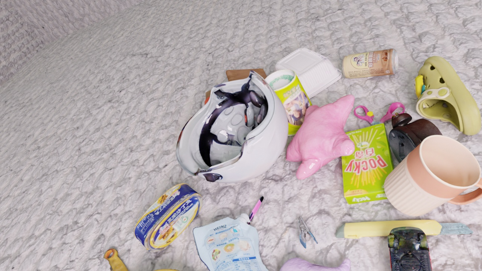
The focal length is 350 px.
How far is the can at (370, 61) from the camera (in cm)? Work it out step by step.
Edge pixels: (342, 66), (398, 61)
True size ≈ 13.3 cm
Size in pixels = √((398 − 342)² + (66 − 61)²) = 56 px
Depth = focal length × true size ÷ size in pixels = 350 × 13.3 ÷ 56 = 83.1 cm
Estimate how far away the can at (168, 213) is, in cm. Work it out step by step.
Edge pixels: (142, 244), (195, 191)
True size ≈ 15.3 cm
Size in pixels = √((195 − 142)² + (244 − 191)²) = 75 px
Depth = focal length × true size ÷ size in pixels = 350 × 15.3 ÷ 75 = 71.4 cm
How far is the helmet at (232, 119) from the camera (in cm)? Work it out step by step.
Edge pixels: (178, 135), (287, 135)
True size ≈ 23.1 cm
Size in pixels = 287 − 178 = 109 px
Depth = focal length × true size ÷ size in pixels = 350 × 23.1 ÷ 109 = 74.2 cm
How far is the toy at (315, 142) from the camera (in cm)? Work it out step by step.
Edge pixels: (352, 95), (297, 178)
True size ≈ 19.7 cm
Size in pixels = √((352 − 297)² + (178 − 95)²) = 100 px
Depth = focal length × true size ÷ size in pixels = 350 × 19.7 ÷ 100 = 69.0 cm
